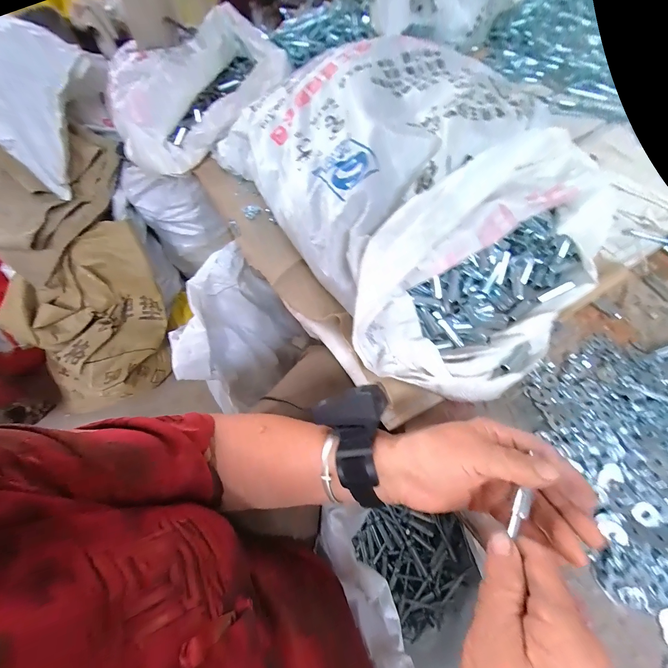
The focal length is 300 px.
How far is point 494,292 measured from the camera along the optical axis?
405 millimetres

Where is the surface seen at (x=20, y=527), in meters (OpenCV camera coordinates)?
(-0.161, 0.099, 0.154)

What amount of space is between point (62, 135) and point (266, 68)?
47.0cm

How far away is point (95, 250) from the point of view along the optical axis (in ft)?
2.221

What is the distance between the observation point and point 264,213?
50.8 cm

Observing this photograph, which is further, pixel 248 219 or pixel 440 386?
pixel 248 219

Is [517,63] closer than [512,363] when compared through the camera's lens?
No

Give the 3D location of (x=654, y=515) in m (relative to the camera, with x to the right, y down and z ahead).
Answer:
(0.288, 0.164, 0.270)

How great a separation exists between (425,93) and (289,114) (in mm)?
193

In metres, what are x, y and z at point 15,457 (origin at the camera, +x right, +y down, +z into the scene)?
(-0.184, 0.071, 0.174)

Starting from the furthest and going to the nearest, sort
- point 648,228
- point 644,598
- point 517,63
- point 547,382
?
1. point 517,63
2. point 648,228
3. point 547,382
4. point 644,598

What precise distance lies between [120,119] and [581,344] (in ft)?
2.837

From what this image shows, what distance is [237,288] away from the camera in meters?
0.628

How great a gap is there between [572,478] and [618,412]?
168mm

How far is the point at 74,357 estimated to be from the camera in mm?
724

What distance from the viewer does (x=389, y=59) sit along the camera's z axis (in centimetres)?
43.2

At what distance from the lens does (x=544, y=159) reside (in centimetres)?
35.7

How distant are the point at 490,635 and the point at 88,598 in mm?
223

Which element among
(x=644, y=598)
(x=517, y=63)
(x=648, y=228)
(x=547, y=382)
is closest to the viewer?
(x=644, y=598)

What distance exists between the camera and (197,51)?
1.829ft

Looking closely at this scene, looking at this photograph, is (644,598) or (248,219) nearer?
(644,598)

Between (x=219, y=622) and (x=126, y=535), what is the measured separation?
79 millimetres

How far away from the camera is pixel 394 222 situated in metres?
0.324
